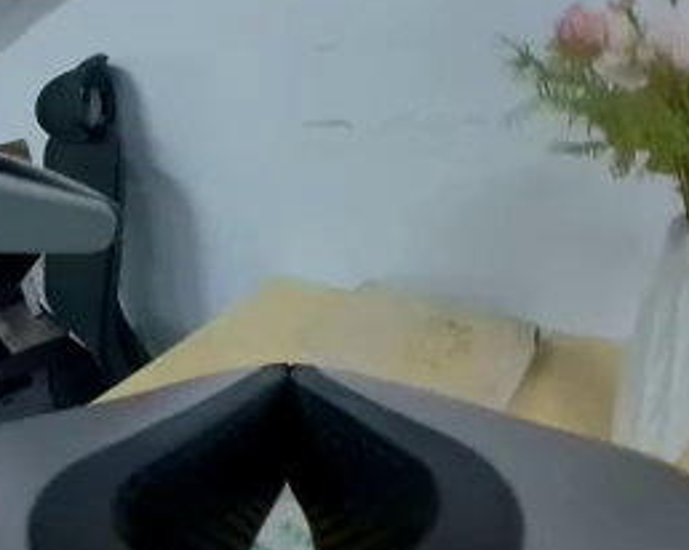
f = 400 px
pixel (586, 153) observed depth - 37.1 cm
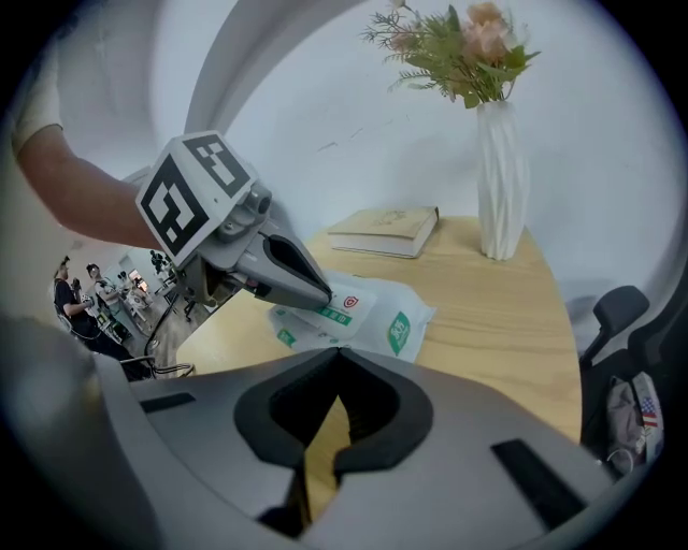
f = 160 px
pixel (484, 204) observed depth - 17.4 cm
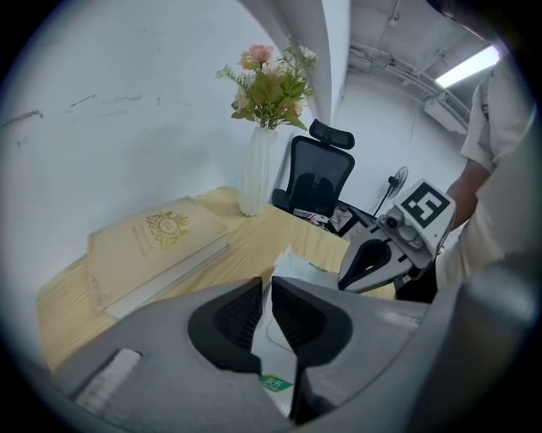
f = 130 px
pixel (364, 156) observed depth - 238.5 cm
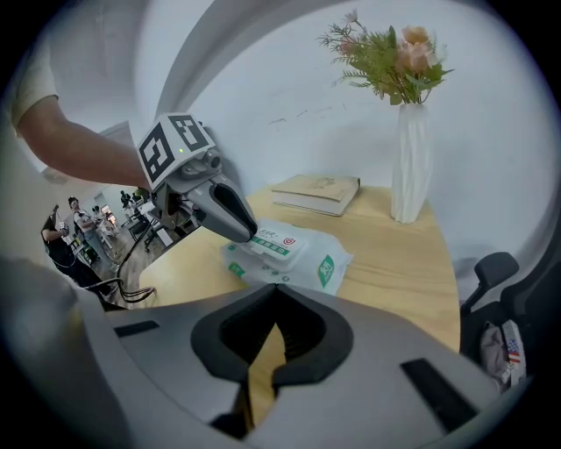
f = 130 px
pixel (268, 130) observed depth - 46.3 cm
